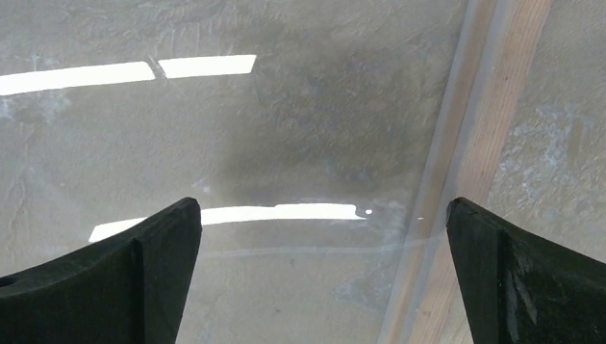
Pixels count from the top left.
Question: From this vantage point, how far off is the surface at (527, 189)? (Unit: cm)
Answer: 17.5

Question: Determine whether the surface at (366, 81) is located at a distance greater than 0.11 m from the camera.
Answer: yes

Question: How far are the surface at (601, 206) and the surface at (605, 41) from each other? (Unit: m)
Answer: 0.073

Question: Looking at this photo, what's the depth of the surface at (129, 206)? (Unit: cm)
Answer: 17.6

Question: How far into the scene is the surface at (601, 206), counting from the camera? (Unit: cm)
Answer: 17.8

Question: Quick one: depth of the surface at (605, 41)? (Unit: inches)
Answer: 6.0

